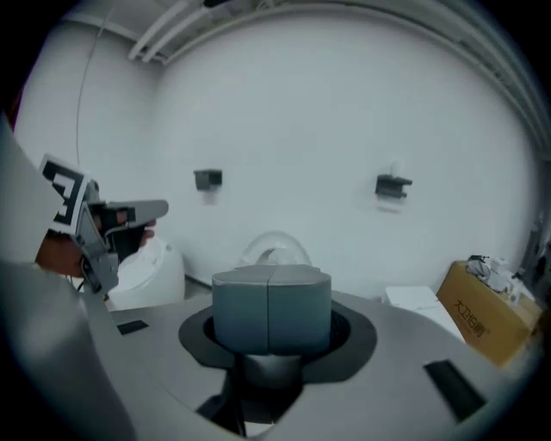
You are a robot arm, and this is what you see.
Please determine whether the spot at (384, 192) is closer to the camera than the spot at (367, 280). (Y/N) Y
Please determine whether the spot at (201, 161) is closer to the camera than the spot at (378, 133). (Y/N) N
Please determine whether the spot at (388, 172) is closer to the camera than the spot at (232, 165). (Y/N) Y
